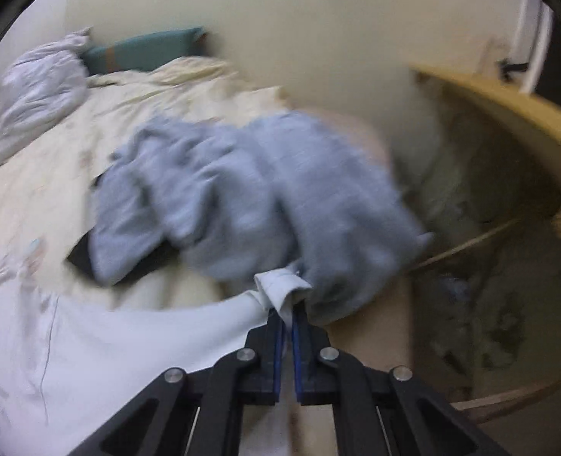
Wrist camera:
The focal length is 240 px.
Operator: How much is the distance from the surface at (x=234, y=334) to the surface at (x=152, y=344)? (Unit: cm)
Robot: ~5.1 centimetres
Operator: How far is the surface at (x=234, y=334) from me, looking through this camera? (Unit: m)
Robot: The camera is 0.117 metres from the surface at (x=234, y=334).
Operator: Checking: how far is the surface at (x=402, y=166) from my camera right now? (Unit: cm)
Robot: Estimated at 73.9 centimetres.
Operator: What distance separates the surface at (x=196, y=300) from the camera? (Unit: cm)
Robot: Its depth is about 15.7 centimetres.
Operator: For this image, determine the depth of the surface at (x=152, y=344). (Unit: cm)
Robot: Somewhere near 11.0 centimetres.
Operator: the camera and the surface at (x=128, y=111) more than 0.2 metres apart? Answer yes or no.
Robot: yes
